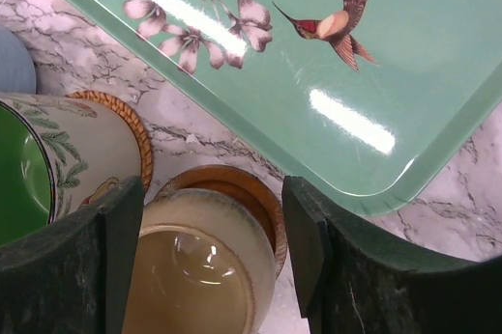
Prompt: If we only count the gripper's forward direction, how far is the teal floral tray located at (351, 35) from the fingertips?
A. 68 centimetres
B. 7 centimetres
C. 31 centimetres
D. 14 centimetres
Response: D

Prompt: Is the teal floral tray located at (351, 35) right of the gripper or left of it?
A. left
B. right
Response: B

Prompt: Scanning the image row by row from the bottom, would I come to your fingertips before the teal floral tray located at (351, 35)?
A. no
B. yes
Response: B

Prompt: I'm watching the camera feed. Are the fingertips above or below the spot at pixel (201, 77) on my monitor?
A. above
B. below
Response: B

